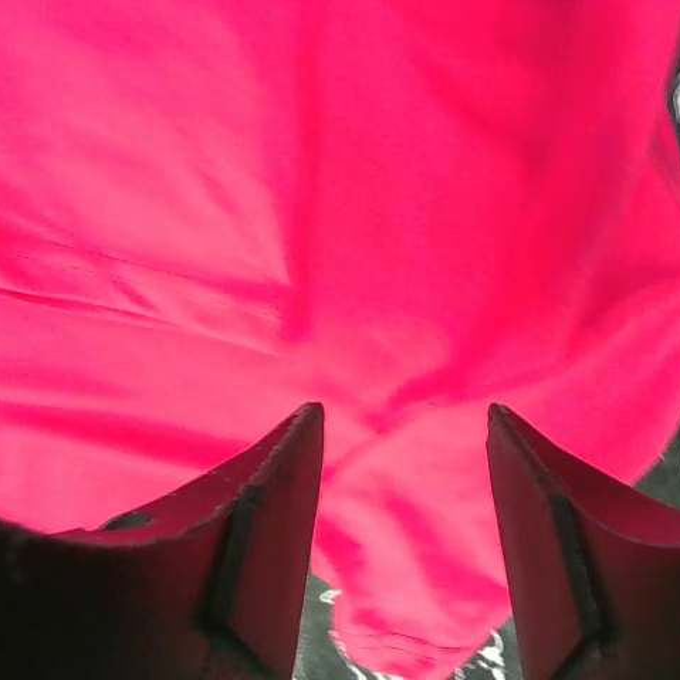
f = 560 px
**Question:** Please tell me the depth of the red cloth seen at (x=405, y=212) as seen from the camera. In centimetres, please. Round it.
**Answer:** 19

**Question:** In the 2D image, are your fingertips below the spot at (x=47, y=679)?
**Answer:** no

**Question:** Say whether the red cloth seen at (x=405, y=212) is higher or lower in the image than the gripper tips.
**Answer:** higher

